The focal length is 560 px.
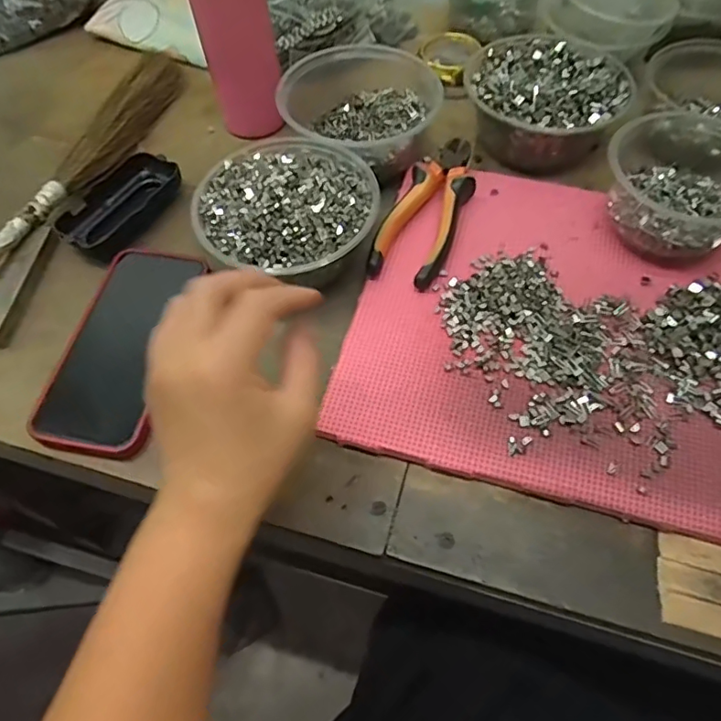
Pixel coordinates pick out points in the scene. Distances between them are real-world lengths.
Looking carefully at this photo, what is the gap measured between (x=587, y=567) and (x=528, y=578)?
36 millimetres

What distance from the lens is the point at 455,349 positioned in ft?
1.282

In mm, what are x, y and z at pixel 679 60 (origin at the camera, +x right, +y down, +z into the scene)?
(349, -328, 613)

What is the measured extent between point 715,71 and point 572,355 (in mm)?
414

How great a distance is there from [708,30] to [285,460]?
585mm

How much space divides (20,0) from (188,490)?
0.631 meters

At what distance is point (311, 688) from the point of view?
2.978 feet

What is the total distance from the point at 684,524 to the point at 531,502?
3.42 inches

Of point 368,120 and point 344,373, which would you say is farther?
point 368,120

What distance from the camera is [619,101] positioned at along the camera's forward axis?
0.454m

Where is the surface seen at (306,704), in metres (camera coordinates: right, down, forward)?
(-0.087, 0.552, 0.896)

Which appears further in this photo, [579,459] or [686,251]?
[686,251]

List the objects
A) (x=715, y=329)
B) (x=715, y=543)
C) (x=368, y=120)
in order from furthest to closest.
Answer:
(x=368, y=120)
(x=715, y=329)
(x=715, y=543)

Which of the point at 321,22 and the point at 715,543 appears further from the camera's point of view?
the point at 321,22

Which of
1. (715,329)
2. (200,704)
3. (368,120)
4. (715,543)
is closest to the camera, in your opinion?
(200,704)

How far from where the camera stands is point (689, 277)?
417mm

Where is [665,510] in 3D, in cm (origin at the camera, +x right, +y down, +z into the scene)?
(18.1, 8.9, 33.2)

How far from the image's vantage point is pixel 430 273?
0.413m

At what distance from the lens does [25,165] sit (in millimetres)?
522

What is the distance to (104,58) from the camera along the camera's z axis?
0.607 metres

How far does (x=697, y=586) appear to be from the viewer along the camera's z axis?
0.321m

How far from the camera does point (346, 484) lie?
1.191 ft

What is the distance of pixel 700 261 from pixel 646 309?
5.8cm
